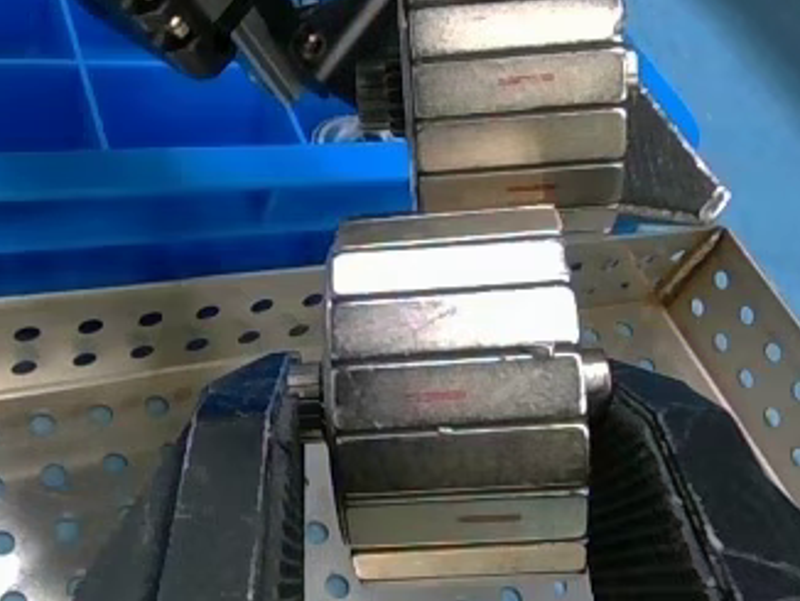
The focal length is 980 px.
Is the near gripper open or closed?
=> Closed on an object
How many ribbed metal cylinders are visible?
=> There are two ribbed metal cylinders.
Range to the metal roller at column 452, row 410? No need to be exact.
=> Close to 8 cm.
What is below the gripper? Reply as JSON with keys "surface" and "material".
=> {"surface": "perforated tray", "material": "metal"}
